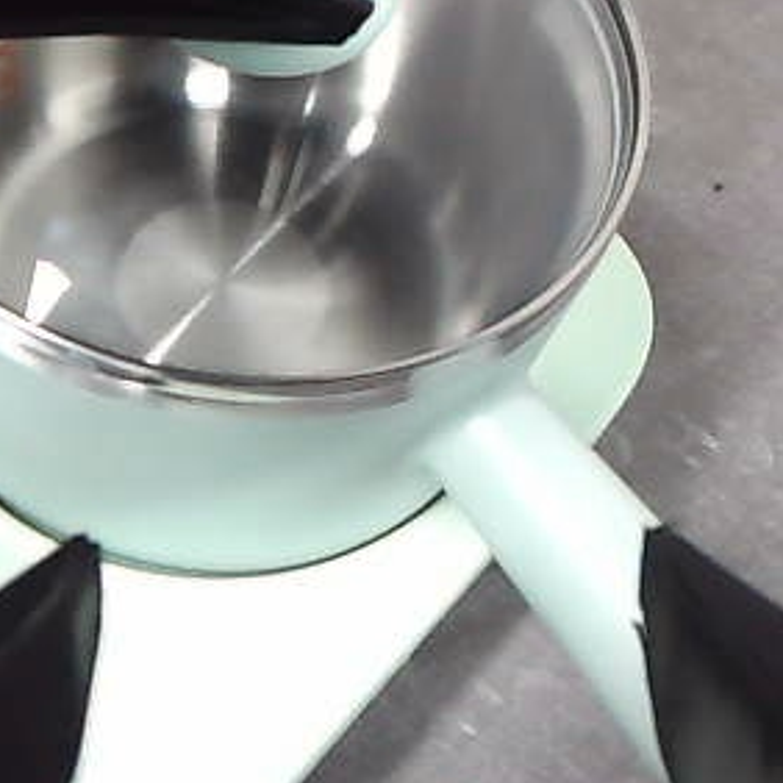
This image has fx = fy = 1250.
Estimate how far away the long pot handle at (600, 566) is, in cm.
23.0
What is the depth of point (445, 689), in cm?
32.5
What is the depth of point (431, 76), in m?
0.275
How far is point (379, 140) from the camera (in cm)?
28.2
